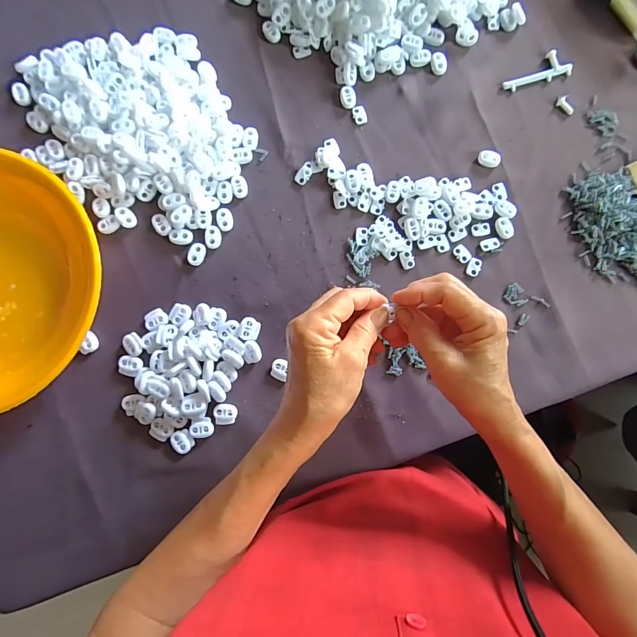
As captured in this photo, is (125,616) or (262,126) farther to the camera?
(262,126)

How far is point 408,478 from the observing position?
34.0 centimetres

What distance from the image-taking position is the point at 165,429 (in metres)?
0.363

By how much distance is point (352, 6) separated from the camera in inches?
15.29

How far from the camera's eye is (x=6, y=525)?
37.2 cm

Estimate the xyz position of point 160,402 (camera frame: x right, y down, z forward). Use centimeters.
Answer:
(-14.5, 7.9, 36.0)

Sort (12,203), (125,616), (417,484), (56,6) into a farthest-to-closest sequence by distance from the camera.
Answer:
(56,6) → (12,203) → (417,484) → (125,616)

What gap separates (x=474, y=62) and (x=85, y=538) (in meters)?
0.616

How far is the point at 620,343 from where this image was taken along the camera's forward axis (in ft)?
1.161

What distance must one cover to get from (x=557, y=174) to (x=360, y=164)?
0.208 metres

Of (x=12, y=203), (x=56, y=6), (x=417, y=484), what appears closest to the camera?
(x=417, y=484)

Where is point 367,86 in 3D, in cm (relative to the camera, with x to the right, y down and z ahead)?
(5.4, -24.3, 40.2)

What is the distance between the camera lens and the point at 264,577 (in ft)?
0.826

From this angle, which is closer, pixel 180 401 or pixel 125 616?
pixel 125 616

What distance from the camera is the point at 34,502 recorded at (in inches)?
14.64

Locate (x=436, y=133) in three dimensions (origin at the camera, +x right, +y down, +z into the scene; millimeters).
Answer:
(125, -192, 390)

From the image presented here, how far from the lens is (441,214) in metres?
0.374

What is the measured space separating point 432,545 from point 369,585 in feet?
0.216

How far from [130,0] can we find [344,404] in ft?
1.585

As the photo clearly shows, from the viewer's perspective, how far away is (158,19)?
1.390 ft

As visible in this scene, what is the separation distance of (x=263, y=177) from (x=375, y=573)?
1.207 feet

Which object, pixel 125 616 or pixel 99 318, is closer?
pixel 125 616

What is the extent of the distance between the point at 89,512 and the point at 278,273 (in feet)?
0.948
